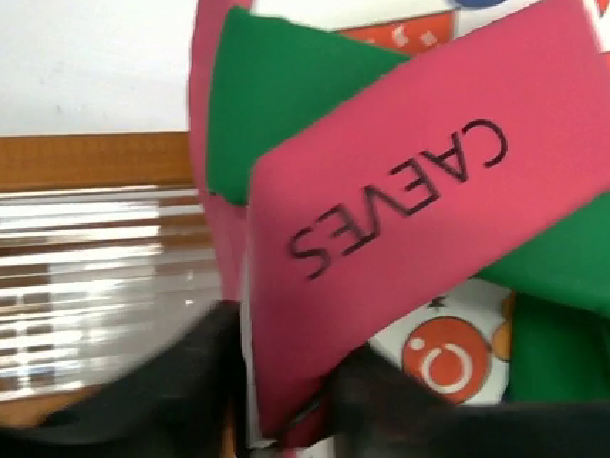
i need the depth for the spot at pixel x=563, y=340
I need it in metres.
0.142 m from the camera.

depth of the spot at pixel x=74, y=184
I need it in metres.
Approximately 0.184 m.

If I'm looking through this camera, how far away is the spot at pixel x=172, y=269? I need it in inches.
Close to 7.7 in.

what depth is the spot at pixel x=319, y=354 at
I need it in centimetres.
It's 10.3 cm away.

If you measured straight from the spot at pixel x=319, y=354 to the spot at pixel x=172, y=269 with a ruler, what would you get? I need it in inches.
I'd say 4.2 in.

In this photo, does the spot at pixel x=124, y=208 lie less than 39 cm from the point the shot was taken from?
yes

